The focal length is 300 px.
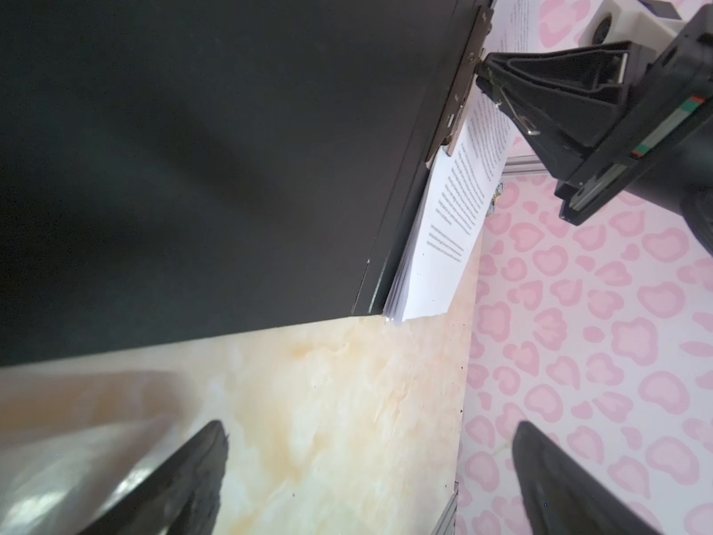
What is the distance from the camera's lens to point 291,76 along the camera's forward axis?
0.109 meters

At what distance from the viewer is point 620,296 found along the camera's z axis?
62.2 cm

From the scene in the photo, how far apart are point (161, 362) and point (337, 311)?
0.093 meters

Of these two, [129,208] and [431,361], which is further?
[431,361]

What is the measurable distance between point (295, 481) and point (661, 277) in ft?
2.645

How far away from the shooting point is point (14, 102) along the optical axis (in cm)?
6.5

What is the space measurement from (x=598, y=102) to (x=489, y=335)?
25.72 inches

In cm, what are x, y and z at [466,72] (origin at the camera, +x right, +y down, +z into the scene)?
(7.6, -12.6, 20.4)

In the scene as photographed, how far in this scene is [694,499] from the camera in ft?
1.657

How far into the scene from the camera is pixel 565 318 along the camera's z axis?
658 mm

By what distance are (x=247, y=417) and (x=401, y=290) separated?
0.432 feet

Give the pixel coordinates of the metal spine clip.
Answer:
(458, 106)

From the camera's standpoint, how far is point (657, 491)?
52.8 cm

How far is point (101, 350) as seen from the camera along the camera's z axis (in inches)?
3.20

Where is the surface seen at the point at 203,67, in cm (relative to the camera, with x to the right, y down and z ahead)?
(-4.5, -5.5, 9.0)

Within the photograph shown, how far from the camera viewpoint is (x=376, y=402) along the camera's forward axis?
236 mm

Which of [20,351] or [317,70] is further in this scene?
[317,70]

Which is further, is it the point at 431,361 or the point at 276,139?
the point at 431,361
